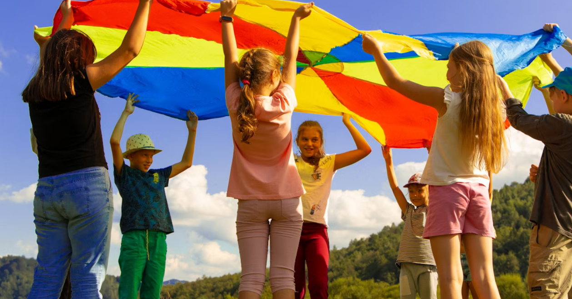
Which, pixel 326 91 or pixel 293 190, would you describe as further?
pixel 326 91

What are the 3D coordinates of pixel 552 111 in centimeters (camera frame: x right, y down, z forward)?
(202, -29, 443)

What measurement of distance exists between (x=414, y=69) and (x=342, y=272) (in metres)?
32.0

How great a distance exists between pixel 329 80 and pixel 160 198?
192cm

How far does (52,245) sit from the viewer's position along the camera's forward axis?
3171mm

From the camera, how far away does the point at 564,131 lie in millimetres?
3158

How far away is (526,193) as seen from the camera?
200ft

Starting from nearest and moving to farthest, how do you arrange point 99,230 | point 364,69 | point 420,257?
point 99,230, point 420,257, point 364,69

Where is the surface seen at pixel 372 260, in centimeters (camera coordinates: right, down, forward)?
(519, 671, 3533)

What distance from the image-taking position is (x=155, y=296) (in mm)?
4542

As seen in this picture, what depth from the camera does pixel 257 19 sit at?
15.3ft

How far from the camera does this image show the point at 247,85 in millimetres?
3298

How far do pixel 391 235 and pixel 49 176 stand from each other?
45.0m

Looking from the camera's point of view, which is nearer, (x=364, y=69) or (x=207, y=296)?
(x=364, y=69)

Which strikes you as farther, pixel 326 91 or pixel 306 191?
pixel 326 91

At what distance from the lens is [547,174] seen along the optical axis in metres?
3.25

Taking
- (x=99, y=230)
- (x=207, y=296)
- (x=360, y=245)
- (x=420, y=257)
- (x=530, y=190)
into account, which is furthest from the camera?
(x=530, y=190)

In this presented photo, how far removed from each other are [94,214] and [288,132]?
1132 mm

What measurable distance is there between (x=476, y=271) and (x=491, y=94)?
3.17ft

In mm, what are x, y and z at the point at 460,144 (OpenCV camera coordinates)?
(953, -27, 3201)

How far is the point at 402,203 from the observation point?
494 centimetres

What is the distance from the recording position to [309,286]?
449 centimetres

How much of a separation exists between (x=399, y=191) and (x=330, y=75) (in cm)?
126
